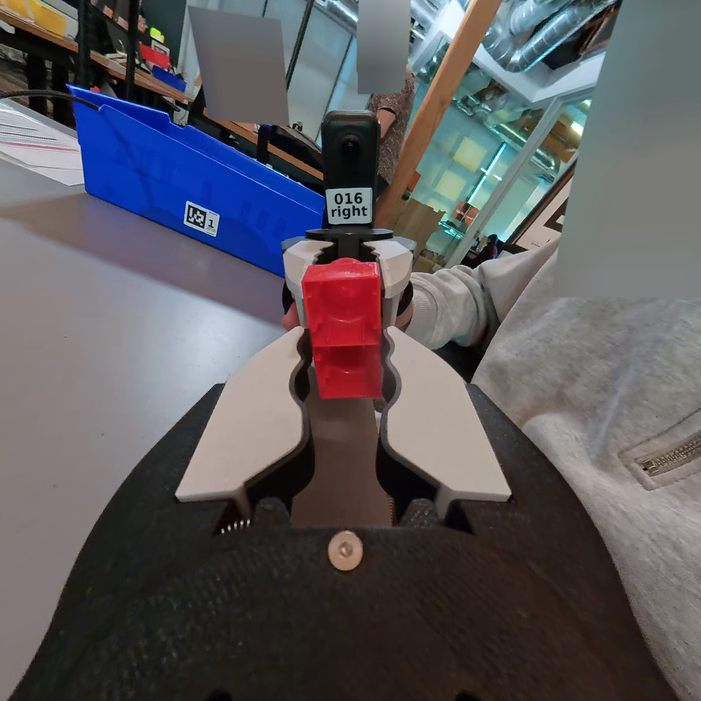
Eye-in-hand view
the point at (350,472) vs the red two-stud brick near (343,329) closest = the red two-stud brick near (343,329)
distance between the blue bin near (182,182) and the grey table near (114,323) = 22.4 centimeters
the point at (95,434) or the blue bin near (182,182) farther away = the blue bin near (182,182)
